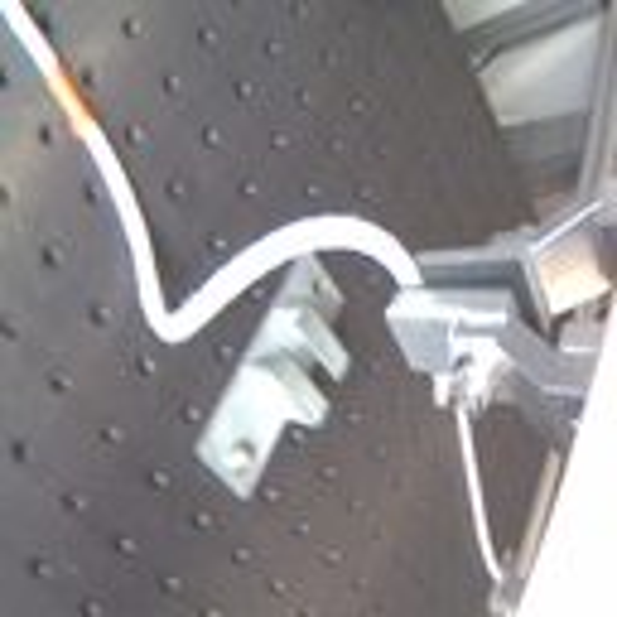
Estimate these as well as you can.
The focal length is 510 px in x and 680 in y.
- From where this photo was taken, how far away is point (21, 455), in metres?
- Roughly 0.162 m
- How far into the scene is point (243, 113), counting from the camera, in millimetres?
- Roughly 217 mm
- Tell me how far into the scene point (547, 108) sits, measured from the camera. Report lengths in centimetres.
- Roughly 106.1 cm
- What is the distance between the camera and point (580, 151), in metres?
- Roughly 0.738 m
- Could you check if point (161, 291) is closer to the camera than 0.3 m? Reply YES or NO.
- YES
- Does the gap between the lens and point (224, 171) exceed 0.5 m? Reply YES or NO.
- NO
